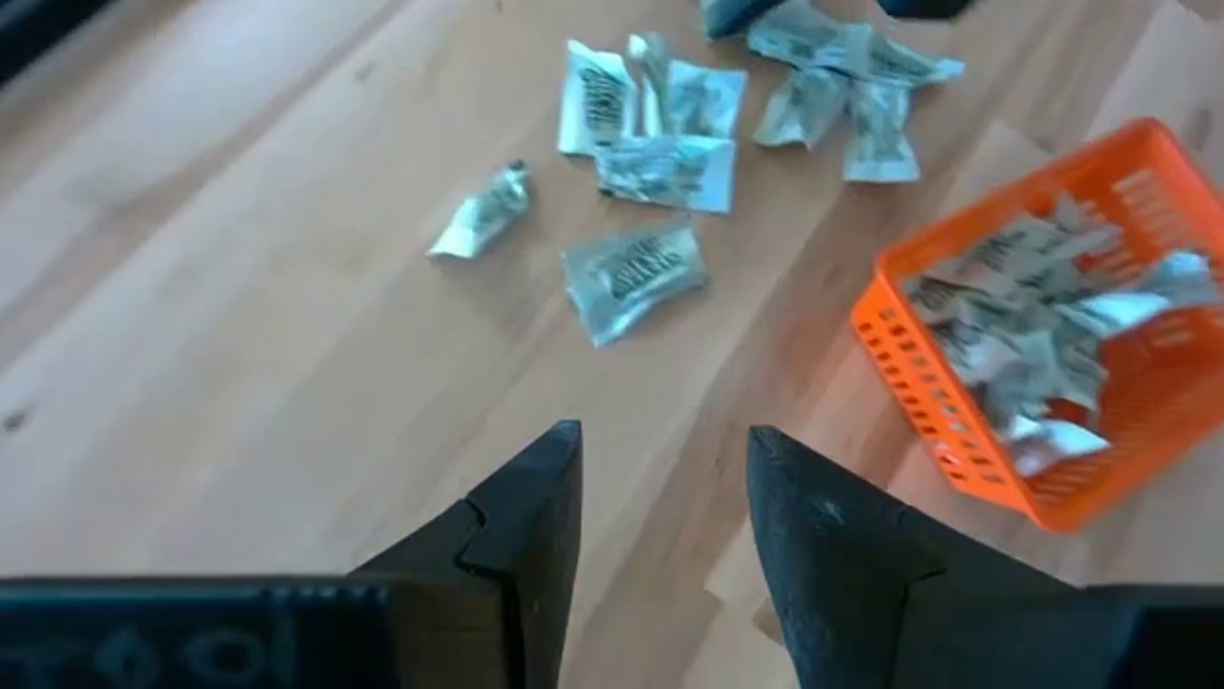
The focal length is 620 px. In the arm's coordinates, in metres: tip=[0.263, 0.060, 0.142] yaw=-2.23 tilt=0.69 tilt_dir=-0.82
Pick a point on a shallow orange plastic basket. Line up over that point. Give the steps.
Shallow orange plastic basket: pixel (1136, 182)
Where the gripper would land: (598, 515)
Gap right in the picture ≈ 0.231 m
Gap up in the picture ≈ 0.136 m
Picture right, in the arm's axes = (cos(yaw), sin(yaw)) = (cos(-2.23), sin(-2.23)) = (-0.612, -0.790)
Picture up, in the arm's axes = (-sin(yaw), cos(yaw)) = (0.790, -0.612)
Move = gap right × picture right + gap up × picture up = 0.231 × (-0.612, -0.790) + 0.136 × (0.790, -0.612) = (-0.034, -0.266) m
New position = tip + move = (0.263, 0.060) + (-0.034, -0.266) = (0.229, -0.206) m
Distance to move = √((-0.034)² + (-0.266)²) = 0.268 m
Already lined up (within 0.02 m)? 0.268 ≥ 0.02, so no
